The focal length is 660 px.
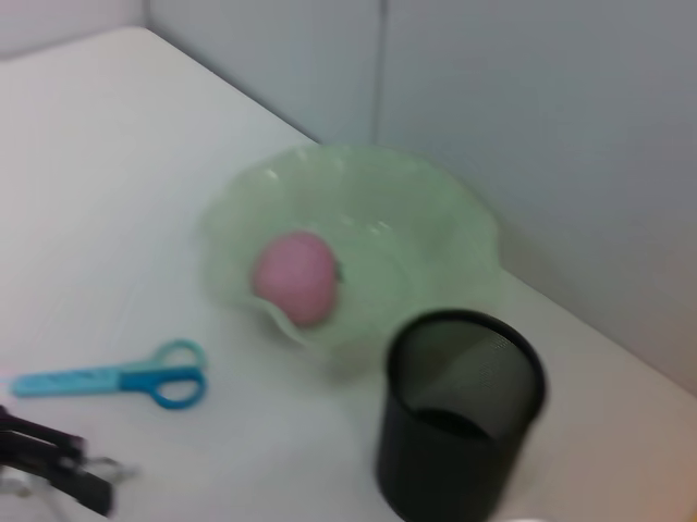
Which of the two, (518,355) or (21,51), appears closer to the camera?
(518,355)

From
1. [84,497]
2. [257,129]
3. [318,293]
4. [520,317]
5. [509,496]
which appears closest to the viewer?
[84,497]

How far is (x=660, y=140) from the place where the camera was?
39.7 centimetres

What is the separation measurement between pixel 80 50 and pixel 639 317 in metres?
0.649

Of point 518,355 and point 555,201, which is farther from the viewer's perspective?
point 555,201

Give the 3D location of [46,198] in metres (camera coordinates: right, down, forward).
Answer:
(-0.265, -0.055, 0.569)

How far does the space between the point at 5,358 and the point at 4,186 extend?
0.196 m

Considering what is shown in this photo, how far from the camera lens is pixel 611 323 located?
494 millimetres

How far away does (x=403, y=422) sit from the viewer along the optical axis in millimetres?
327

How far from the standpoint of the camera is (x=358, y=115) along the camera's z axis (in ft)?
1.945

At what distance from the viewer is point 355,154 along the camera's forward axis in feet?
1.798

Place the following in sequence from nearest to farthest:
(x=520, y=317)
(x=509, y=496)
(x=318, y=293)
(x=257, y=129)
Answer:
1. (x=509, y=496)
2. (x=318, y=293)
3. (x=520, y=317)
4. (x=257, y=129)

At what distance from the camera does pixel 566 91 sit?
427mm

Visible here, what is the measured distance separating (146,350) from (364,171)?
22.4 centimetres

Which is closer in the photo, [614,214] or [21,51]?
[614,214]

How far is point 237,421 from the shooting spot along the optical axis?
424mm

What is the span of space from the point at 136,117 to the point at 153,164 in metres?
0.083

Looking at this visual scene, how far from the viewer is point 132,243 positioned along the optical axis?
1.763ft

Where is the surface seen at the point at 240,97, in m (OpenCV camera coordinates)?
(-0.124, -0.178, 0.710)

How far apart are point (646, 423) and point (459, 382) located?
0.143 metres

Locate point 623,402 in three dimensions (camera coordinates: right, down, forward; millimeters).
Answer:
(185, 97, 460)

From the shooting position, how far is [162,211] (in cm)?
56.8

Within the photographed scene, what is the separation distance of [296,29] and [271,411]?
352 mm
